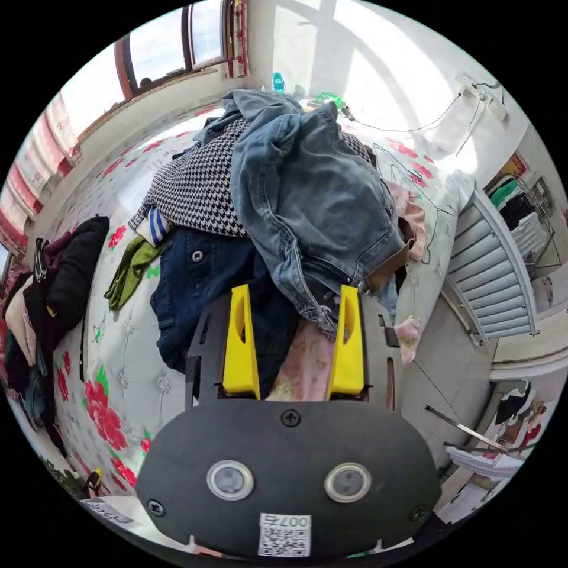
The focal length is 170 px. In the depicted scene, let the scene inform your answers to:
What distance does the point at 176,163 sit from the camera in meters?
0.263

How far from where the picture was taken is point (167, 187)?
0.256 m

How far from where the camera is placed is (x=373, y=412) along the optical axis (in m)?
0.043

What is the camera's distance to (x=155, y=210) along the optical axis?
0.265 m

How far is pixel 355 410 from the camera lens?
0.044m

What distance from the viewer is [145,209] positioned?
10.60 inches

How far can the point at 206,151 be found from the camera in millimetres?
212

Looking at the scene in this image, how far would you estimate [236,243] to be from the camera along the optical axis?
0.242 meters
